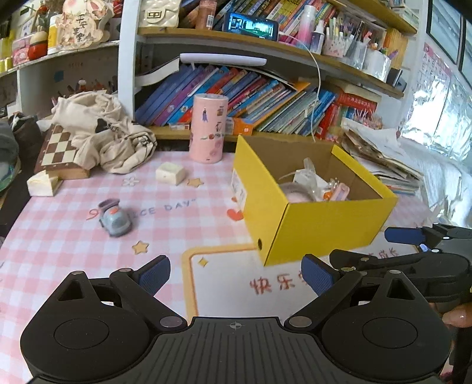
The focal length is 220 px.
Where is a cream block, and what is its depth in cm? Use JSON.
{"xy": [170, 173], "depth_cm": 42.6}
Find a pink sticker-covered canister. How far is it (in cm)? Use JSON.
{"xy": [209, 128], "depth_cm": 47.9}
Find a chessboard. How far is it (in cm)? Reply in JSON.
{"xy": [59, 151], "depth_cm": 37.3}
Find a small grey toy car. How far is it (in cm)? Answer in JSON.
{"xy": [115, 219], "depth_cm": 29.3}
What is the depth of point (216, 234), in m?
0.35
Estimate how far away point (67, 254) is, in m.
0.26
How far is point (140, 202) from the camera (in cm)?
38.3
